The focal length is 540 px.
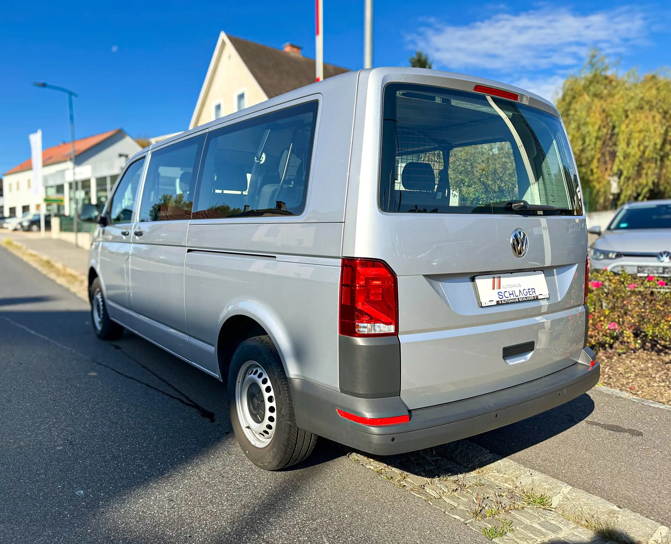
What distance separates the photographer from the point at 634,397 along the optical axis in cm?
428

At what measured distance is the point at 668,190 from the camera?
1834 centimetres

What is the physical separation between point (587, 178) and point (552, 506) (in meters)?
18.7

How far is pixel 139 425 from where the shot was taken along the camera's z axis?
12.8ft

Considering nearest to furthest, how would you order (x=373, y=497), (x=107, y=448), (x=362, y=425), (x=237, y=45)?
1. (x=362, y=425)
2. (x=373, y=497)
3. (x=107, y=448)
4. (x=237, y=45)

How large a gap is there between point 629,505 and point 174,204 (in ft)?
11.7

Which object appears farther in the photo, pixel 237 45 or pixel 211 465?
pixel 237 45

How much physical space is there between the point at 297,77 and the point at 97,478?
26.7 meters

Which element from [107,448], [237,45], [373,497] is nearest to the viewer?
[373,497]

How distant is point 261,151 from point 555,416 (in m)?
2.81

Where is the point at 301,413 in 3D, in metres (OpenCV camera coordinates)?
(-0.17, 0.72, 2.77)

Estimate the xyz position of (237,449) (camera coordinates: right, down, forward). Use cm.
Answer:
(-63, 114, 350)

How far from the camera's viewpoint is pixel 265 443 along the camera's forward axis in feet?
10.5

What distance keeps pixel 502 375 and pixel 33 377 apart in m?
4.26

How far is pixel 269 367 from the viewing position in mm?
2969

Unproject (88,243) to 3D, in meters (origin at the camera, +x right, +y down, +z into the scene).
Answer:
(-10.18, -1.17, 22.45)

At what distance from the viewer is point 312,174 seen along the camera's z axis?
2820 mm

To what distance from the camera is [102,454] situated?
11.2ft

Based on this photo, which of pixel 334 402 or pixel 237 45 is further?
pixel 237 45

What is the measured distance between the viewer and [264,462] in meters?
3.12

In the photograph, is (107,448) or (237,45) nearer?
(107,448)

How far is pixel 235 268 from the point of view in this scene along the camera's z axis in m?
3.31

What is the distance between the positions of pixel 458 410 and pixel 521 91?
6.14 ft
